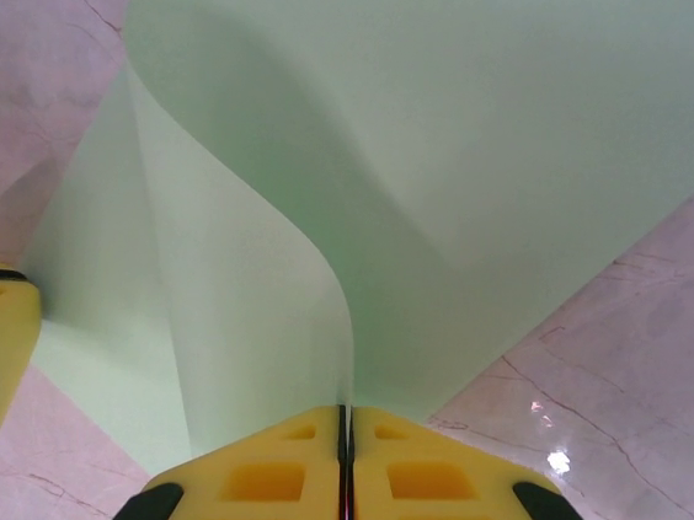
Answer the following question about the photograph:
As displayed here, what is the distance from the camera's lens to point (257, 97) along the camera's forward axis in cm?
9.5

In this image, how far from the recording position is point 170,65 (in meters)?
0.099

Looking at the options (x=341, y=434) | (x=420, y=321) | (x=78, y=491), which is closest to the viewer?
(x=341, y=434)

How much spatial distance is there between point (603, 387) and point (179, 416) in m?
0.097

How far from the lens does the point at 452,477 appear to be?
2.72 inches

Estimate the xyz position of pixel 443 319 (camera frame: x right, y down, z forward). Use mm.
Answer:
(19, 12, 96)

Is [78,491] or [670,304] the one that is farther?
[78,491]

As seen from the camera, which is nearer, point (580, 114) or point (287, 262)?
point (580, 114)

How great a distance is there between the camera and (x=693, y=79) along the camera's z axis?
0.075 meters

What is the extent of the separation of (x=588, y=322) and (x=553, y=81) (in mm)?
43

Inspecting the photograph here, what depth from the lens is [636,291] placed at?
86 millimetres

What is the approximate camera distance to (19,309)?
107 millimetres

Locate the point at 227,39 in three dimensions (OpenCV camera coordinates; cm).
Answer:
(-2.4, -4.4, 9.4)

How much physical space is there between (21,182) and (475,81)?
10.9cm

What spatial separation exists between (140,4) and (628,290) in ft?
0.358

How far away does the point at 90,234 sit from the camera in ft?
0.377

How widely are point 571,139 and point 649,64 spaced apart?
1.5 cm

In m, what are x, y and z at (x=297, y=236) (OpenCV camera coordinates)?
(-0.010, -0.005, 0.101)

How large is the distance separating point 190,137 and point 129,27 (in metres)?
0.025

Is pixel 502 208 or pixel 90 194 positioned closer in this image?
pixel 502 208

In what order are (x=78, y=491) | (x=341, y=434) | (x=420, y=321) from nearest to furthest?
(x=341, y=434) → (x=420, y=321) → (x=78, y=491)

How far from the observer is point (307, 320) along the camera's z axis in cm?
10.5

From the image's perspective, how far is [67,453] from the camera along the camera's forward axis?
5.44 inches
